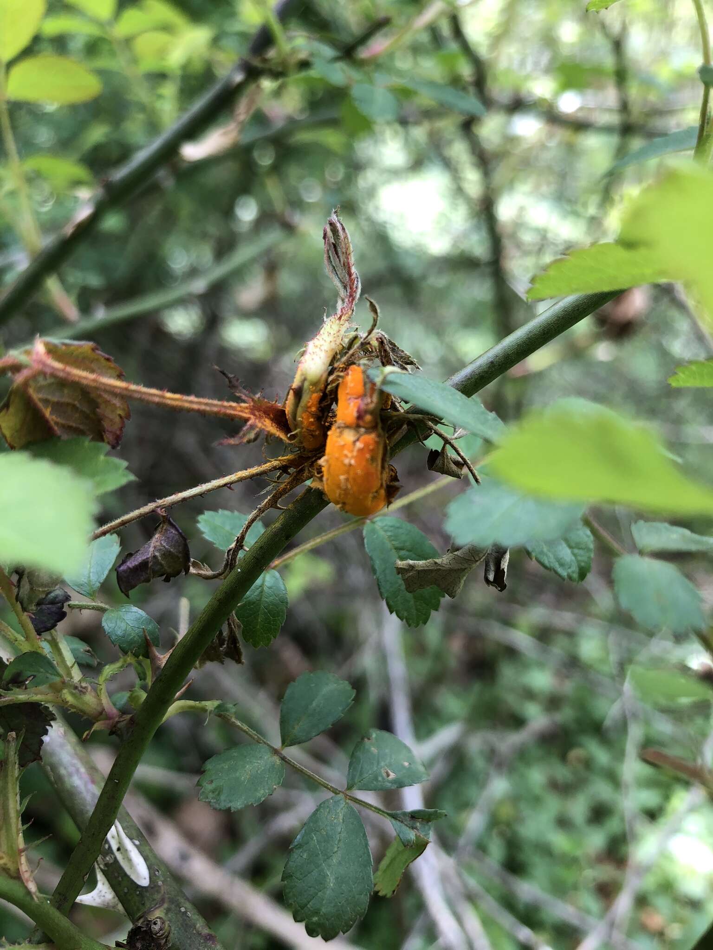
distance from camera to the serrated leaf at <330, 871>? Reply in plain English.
The camera depth at the serrated leaf at <330, 871> is 0.161 m.
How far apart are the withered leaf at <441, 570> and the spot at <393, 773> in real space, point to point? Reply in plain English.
Between the withered leaf at <441, 570> and the spot at <393, 773>, the distance is 0.045 m.
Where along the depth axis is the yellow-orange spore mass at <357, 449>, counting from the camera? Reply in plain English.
The distance from the camera to the yellow-orange spore mass at <357, 449> comes out to 0.144 m.
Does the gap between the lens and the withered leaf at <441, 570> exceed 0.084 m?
Yep.
